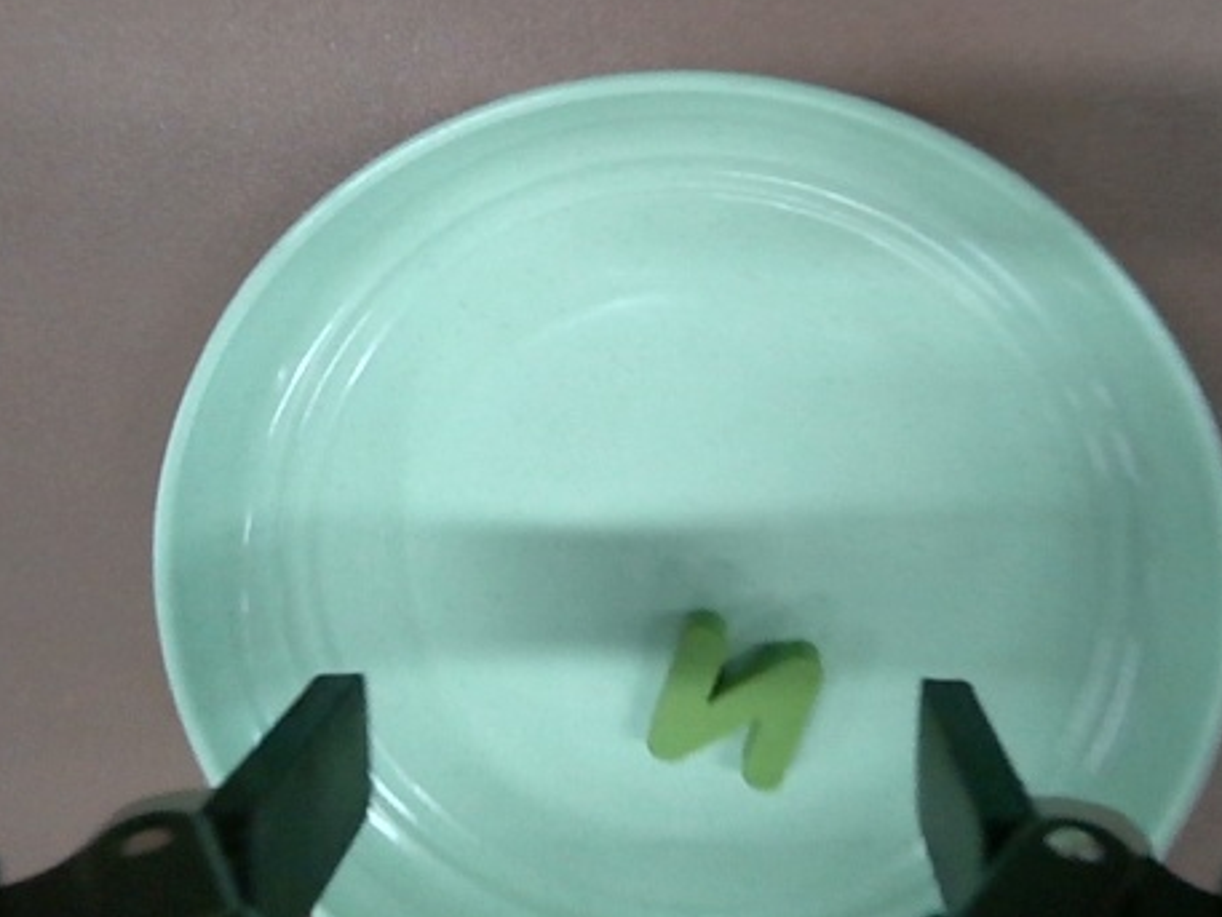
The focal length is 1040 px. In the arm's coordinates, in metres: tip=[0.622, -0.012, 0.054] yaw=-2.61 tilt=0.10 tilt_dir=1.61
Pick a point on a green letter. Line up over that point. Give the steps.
Green letter: at (766, 691)
Going straight down, the gripper lands at: (667, 613)
Offset right in the image ≈ 0.020 m
Offset up in the image ≈ -0.014 m
Image right, in the arm's axes = (cos(yaw), sin(yaw)) = (cos(-2.61), sin(-2.61)) = (-0.862, -0.507)
Image up, in the arm's axes = (-sin(yaw), cos(yaw)) = (0.507, -0.862)
Move = offset right * image right + offset up * image up = 0.020 * (-0.862, -0.507) + (-0.014) * (0.507, -0.862) = (-0.024, 0.002) m
New position = tip + move = (0.622, -0.012) + (-0.024, 0.002) = (0.598, -0.010) m
Length of the move = sqrt((-0.024)^2 + 0.002^2) = 0.024 m
Already lined up (within 0.02 m)? 0.024 >= 0.02, so no
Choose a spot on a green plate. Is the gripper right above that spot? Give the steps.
Green plate: at (635, 354)
Going straight down, the gripper lands at: (667, 613)
Offset right in the image ≈ -0.005 m
Offset up in the image ≈ 0.054 m
Image right, in the arm's axes = (cos(yaw), sin(yaw)) = (cos(-2.61), sin(-2.61)) = (-0.862, -0.507)
Image up, in the arm's axes = (-sin(yaw), cos(yaw)) = (0.507, -0.862)
Move = offset right * image right + offset up * image up = -0.005 * (-0.862, -0.507) + 0.054 * (0.507, -0.862) = (0.032, -0.044) m
New position = tip + move = (0.622, -0.012) + (0.032, -0.044) = (0.654, -0.056) m
Length of the move = sqrt(0.032^2 + (-0.044)^2) = 0.054 m
Lined up (within 0.02 m)? 0.054 >= 0.02, so no
